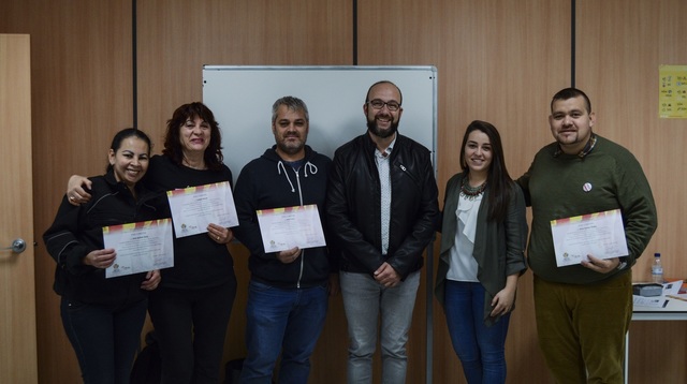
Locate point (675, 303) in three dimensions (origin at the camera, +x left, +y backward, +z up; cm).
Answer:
(-190, -294, -63)

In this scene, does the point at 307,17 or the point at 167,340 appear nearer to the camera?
the point at 167,340

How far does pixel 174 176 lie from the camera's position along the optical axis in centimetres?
239

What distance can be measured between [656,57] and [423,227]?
2.18 meters

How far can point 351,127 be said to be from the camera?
10.2ft

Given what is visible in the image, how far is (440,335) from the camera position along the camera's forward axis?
11.3ft

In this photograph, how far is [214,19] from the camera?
3.36 meters

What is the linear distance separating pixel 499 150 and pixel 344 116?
1.04 m

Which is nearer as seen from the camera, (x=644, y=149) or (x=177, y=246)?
(x=177, y=246)

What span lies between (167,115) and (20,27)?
1.10 meters

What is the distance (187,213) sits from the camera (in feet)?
7.72

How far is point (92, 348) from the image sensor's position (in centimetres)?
212

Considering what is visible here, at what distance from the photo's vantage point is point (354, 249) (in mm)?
2469

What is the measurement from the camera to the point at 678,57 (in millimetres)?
3412

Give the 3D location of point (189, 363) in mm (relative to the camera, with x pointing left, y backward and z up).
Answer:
(713, -2379, -793)

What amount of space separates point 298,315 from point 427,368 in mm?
980

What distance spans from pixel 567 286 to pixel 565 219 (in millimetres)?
339

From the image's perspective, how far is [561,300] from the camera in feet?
7.99

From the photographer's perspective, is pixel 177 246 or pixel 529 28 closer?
pixel 177 246

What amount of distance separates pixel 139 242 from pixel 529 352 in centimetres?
263

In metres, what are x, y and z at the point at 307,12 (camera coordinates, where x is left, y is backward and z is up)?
(0.24, -3.37, 1.18)
